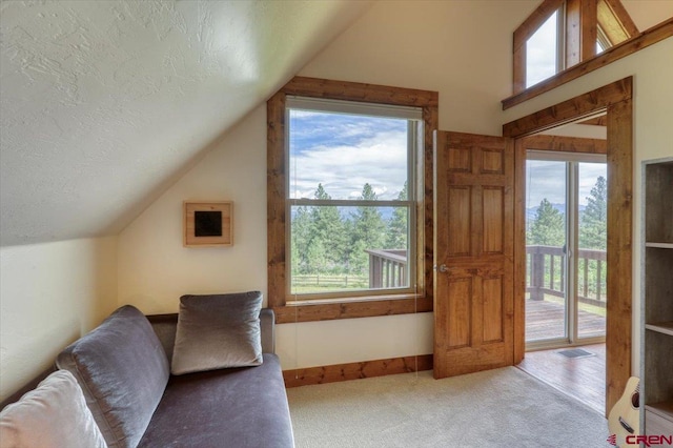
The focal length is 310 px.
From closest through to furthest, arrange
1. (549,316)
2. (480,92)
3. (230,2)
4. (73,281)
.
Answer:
(230,2), (73,281), (480,92), (549,316)

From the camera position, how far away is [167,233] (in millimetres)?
2283

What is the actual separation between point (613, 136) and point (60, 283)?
3309 millimetres

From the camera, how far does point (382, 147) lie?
109 inches

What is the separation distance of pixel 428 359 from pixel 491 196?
5.08 ft

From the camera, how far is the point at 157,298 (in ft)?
7.41

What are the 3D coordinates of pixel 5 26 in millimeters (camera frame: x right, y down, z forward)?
(-520, -310, 495)

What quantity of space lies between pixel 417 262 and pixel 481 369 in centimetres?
106

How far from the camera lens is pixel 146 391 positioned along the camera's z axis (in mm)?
1411

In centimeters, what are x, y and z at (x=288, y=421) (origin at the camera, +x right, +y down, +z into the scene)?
(-22, 89, 142)

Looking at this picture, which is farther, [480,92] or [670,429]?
[480,92]

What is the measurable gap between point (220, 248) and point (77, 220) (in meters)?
0.98

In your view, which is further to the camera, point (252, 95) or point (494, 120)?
point (494, 120)

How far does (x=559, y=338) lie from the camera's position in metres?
3.35

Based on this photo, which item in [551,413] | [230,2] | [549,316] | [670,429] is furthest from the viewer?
[549,316]

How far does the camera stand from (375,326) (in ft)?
8.74

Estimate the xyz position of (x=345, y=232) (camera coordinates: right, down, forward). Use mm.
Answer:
(76, 76, 2684)

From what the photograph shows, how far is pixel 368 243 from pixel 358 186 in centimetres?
50

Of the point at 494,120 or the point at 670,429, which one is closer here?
the point at 670,429

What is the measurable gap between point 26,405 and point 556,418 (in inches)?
107

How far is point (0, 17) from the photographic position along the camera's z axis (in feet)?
1.56

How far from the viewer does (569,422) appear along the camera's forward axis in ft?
6.68

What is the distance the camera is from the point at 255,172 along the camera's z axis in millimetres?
2434
